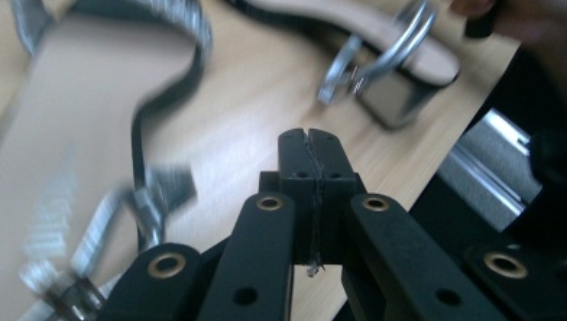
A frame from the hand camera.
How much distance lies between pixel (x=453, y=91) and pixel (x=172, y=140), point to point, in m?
0.267 m
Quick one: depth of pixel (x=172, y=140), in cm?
17.8 cm
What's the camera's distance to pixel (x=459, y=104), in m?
0.296 m
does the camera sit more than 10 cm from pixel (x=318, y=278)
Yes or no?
yes
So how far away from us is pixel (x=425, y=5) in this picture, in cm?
19.4 cm
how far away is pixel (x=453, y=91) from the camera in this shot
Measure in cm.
30.4 cm
